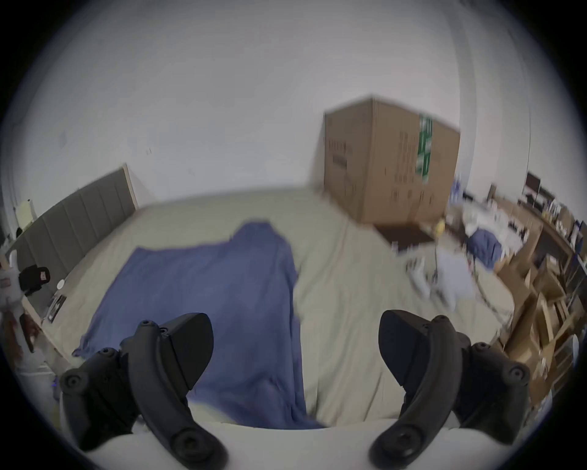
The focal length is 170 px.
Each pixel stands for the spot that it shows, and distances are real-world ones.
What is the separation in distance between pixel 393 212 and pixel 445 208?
37.4cm

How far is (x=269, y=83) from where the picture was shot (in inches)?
31.10

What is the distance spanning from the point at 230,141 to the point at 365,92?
0.956 metres

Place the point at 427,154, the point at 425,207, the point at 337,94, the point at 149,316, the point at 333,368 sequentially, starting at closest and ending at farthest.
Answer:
1. the point at 333,368
2. the point at 149,316
3. the point at 427,154
4. the point at 425,207
5. the point at 337,94

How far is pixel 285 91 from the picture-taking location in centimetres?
83.1

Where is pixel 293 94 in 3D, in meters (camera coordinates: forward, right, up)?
(0.844, -0.001, 0.863)

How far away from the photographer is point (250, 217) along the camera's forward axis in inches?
30.08

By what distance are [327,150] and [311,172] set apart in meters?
0.194

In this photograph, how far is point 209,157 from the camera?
99.5cm

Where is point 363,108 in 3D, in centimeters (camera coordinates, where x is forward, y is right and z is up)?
(49.6, 25.6, 46.4)

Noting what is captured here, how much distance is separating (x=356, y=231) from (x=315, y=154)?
67.6cm

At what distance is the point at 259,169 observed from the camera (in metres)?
1.089

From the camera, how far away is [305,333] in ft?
1.048

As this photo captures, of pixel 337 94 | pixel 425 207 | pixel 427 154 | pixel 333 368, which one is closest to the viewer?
pixel 333 368

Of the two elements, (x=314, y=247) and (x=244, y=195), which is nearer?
(x=314, y=247)

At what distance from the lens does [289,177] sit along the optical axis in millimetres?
1140

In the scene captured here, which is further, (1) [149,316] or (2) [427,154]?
(2) [427,154]

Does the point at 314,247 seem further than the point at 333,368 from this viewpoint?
Yes

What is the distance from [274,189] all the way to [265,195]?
0.125 m

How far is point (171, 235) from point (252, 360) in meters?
0.637

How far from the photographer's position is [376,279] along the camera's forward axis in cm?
44.0

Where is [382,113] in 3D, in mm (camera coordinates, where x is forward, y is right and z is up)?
(451, 306, 417)

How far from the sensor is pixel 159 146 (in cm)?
88.1
